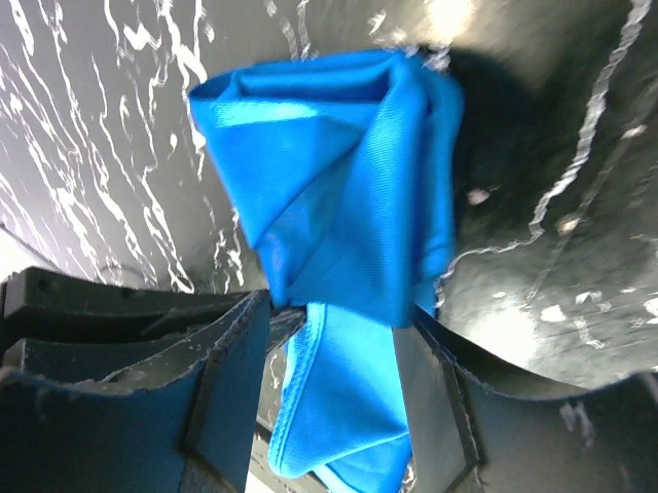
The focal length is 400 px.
Estimate the distance from the camera to point (518, 465). Use metres.
~0.055 m
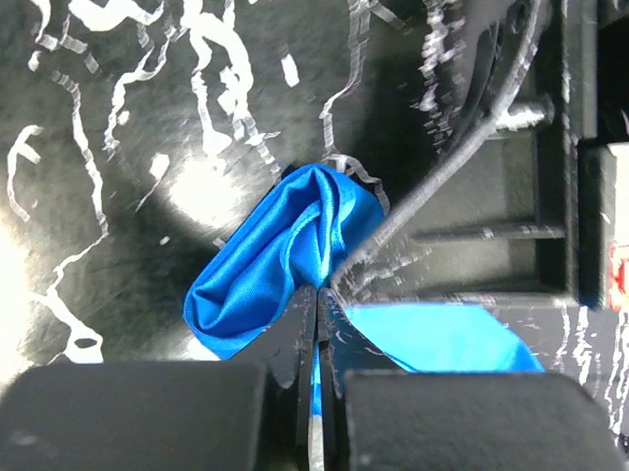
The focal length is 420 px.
Estimate the distance from the camera to point (104, 65). Use metres.
~0.131 m
